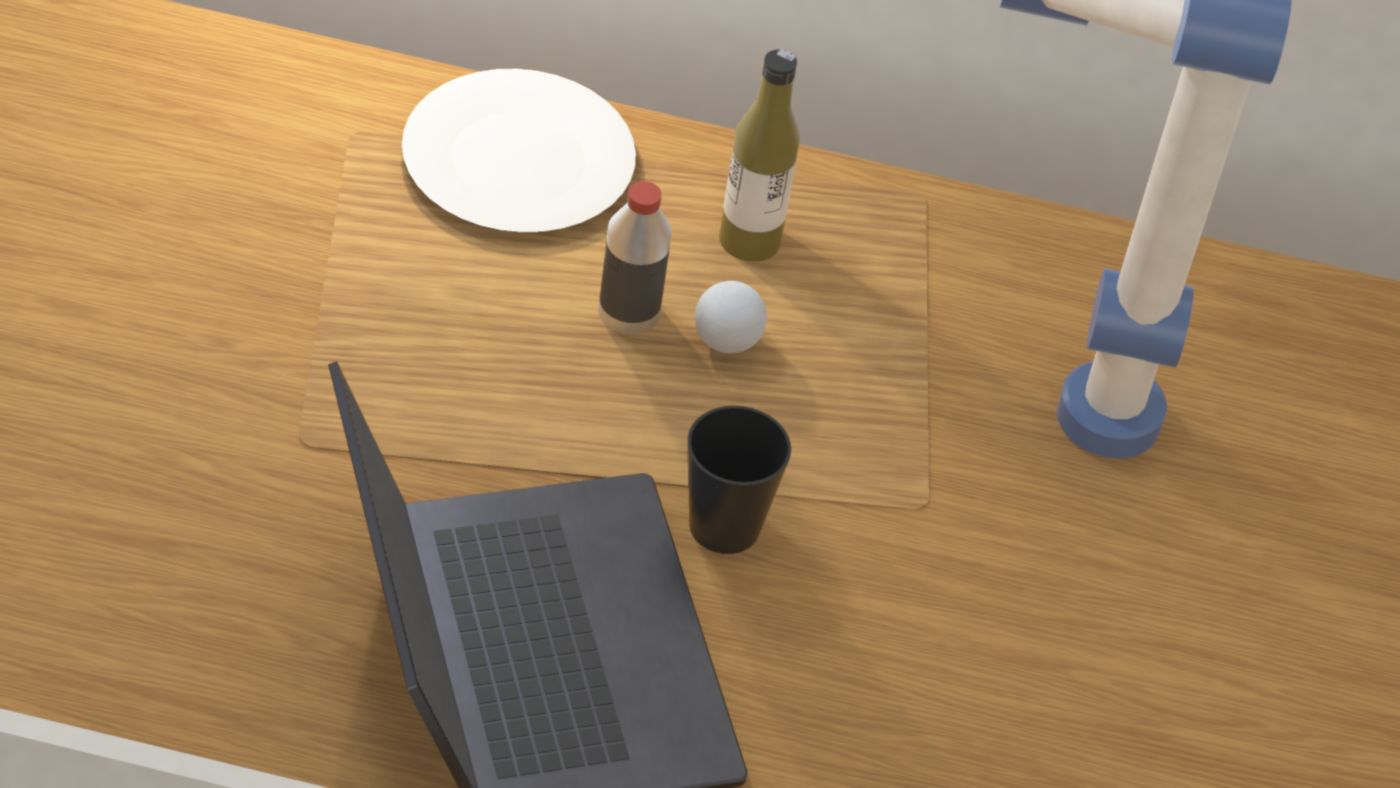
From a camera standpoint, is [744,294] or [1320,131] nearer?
[744,294]

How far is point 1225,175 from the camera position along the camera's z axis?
11.019ft

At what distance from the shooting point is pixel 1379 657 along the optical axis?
279.0cm

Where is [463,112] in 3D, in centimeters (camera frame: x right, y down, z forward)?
(-23.1, -27.5, 310.8)

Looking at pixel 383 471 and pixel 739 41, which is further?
pixel 739 41

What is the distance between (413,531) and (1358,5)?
1.115 m

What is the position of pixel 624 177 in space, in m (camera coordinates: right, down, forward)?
(-0.073, -0.209, 3.061)

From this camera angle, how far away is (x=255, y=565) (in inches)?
107.15

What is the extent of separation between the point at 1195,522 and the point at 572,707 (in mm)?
617

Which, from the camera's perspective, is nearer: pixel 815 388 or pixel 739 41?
pixel 815 388

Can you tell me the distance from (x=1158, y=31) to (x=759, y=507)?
52.7 centimetres

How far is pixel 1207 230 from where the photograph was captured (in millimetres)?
3420

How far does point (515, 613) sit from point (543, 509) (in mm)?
119

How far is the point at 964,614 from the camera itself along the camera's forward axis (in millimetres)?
2771

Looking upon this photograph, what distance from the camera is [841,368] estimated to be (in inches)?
116.02

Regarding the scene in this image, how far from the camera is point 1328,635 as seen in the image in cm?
280.0

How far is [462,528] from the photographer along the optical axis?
9.035 feet

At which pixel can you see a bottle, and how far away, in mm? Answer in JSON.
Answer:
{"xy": [635, 262], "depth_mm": 2876}
